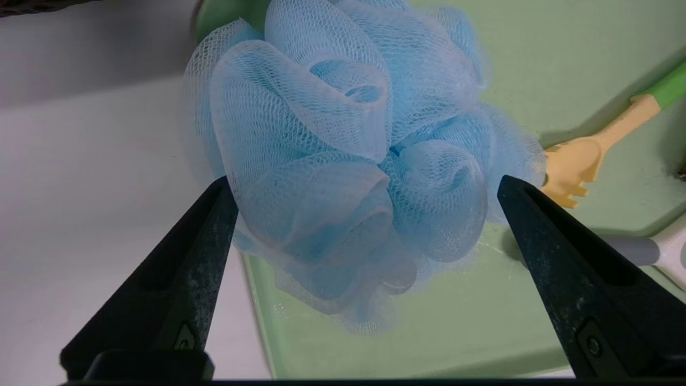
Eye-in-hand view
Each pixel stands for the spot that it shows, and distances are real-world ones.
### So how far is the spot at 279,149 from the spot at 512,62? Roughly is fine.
0.17 m

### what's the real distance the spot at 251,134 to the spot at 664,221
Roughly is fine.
0.27 m

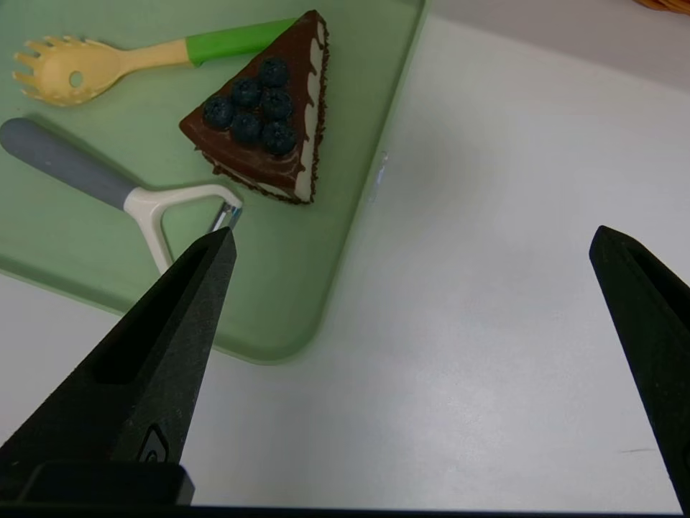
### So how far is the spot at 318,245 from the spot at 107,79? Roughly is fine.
0.16 m

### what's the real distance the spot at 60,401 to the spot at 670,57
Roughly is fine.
0.33 m

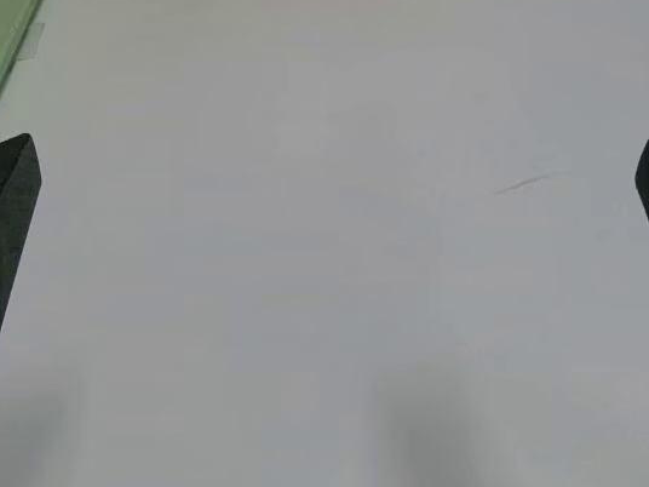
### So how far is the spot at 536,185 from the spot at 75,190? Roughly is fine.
0.16 m

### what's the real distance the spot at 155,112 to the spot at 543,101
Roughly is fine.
0.15 m

